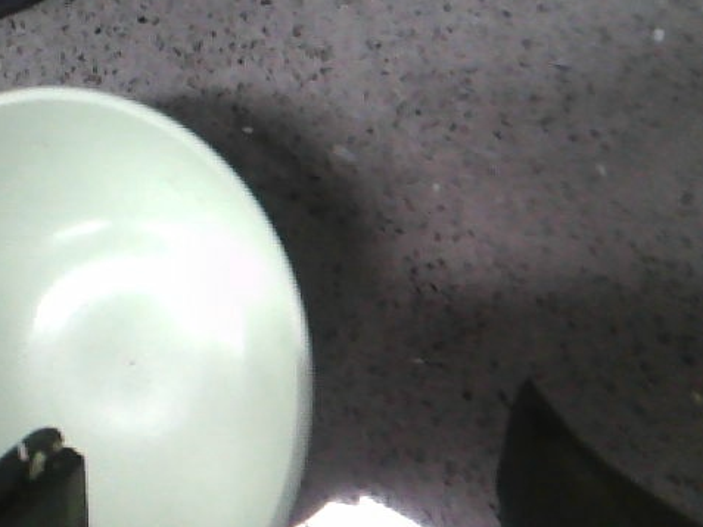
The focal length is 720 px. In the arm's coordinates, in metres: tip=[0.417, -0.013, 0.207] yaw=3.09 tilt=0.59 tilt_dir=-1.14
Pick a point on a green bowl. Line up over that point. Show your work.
Green bowl: at (52, 261)
Going straight down, the gripper lands at: (384, 439)
Error right in the picture ≈ -0.096 m
Error up in the picture ≈ 0.054 m
Picture right, in the arm's axes = (cos(yaw), sin(yaw)) = (cos(3.09), sin(3.09)) = (-0.999, 0.052)
Picture up, in the arm's axes = (-sin(yaw), cos(yaw)) = (-0.052, -0.999)
Move = error right × picture right + error up × picture up = -0.096 × (-0.999, 0.052) + 0.054 × (-0.052, -0.999) = (0.093, -0.059) m
Goal = tip + move = (0.417, -0.013) + (0.093, -0.059) = (0.510, -0.072) m
Length of the move = √(0.093² + (-0.059)²) = 0.110 m
Lined up already (within 0.02 m)? 0.110 ≥ 0.02, so no
